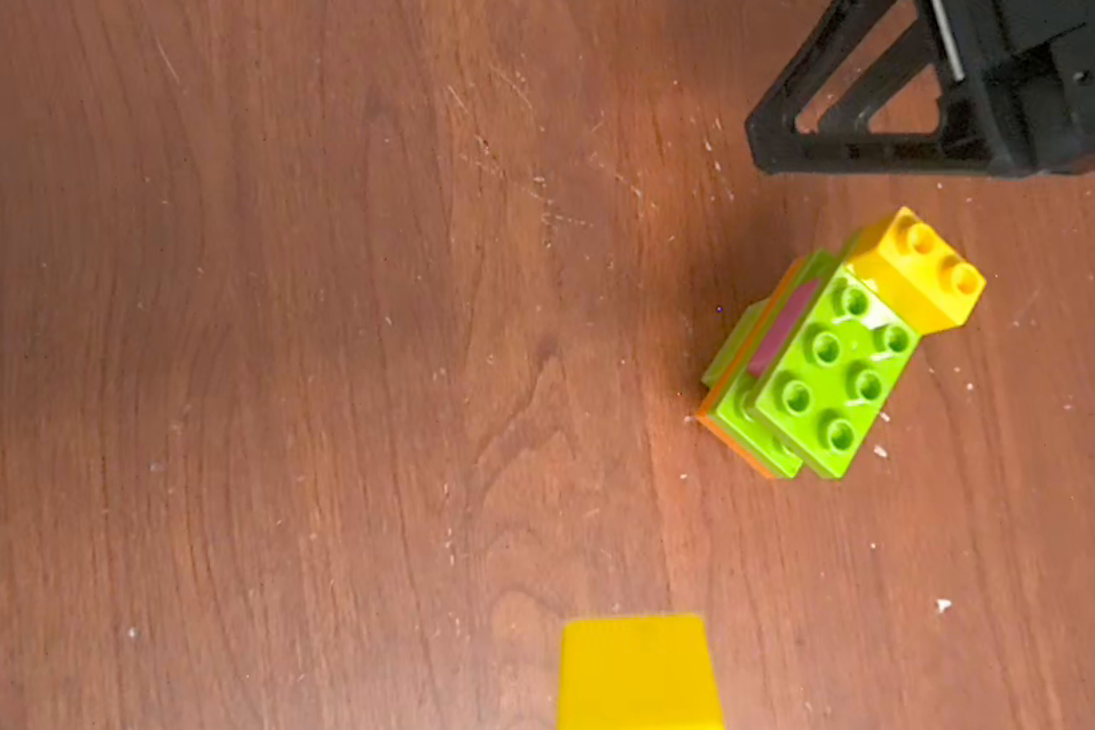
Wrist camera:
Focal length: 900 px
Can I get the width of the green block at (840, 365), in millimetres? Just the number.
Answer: 35
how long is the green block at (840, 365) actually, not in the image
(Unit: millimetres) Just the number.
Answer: 50
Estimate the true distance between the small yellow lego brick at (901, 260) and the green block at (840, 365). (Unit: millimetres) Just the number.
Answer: 35
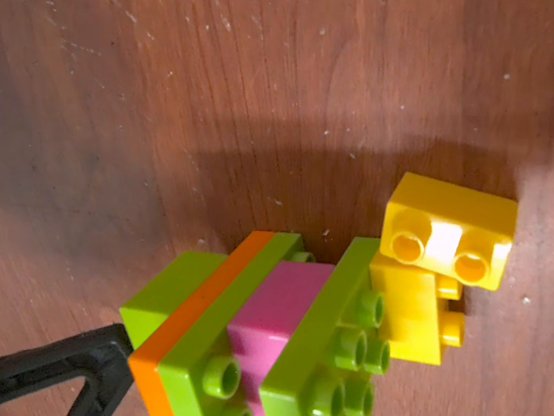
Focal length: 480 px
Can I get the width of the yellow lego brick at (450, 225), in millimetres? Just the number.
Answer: 31
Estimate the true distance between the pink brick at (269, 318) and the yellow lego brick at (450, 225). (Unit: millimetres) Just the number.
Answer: 51
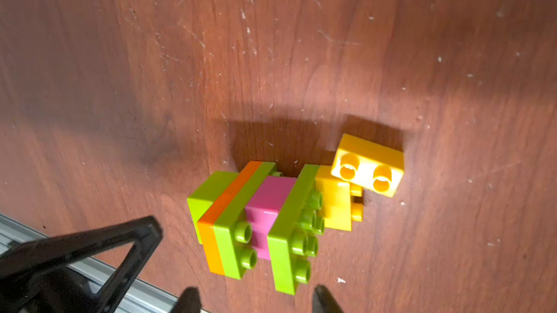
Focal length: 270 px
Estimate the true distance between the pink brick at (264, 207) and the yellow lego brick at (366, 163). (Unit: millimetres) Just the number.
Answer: 55
